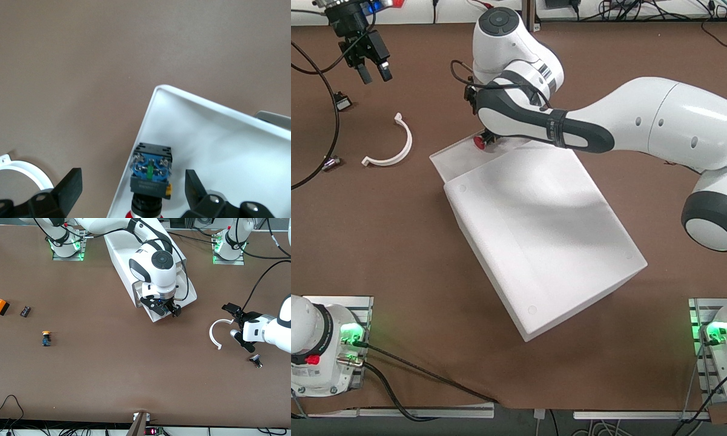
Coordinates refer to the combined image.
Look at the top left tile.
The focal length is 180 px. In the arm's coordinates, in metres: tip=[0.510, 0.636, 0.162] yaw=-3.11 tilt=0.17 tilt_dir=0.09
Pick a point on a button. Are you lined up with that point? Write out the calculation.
Button: at (150, 179)
Where the gripper would land: (135, 173)
Error right in the picture ≈ 0.016 m
Error up in the picture ≈ 0.000 m
Picture right, in the arm's axes = (cos(yaw), sin(yaw)) = (cos(-3.11), sin(-3.11)) = (-1.000, -0.032)
Picture up, in the arm's axes = (-sin(yaw), cos(yaw)) = (0.032, -1.000)
Move = error right · picture right + error up · picture up = 0.016 · (-1.000, -0.032) + 0.000 · (0.032, -1.000) = (-0.016, -0.001) m
New position = tip + move = (0.510, 0.636) + (-0.016, -0.001) = (0.494, 0.635) m
Length of the move = √((-0.016)² + (-0.001)²) = 0.016 m
Lined up (within 0.02 m)? 0.016 < 0.02, so yes
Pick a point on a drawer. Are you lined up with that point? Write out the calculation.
Drawer: at (218, 131)
Where the gripper would land: (135, 173)
Error right in the picture ≈ 0.078 m
Error up in the picture ≈ 0.036 m
Picture right, in the arm's axes = (cos(yaw), sin(yaw)) = (cos(-3.11), sin(-3.11)) = (-1.000, -0.032)
Picture up, in the arm's axes = (-sin(yaw), cos(yaw)) = (0.032, -1.000)
Move = error right · picture right + error up · picture up = 0.078 · (-1.000, -0.032) + 0.036 · (0.032, -1.000) = (-0.077, -0.038) m
New position = tip + move = (0.510, 0.636) + (-0.077, -0.038) = (0.433, 0.598) m
Length of the move = √((-0.077)² + (-0.038)²) = 0.086 m
Lined up (within 0.02 m)? 0.086 ≥ 0.02, so no
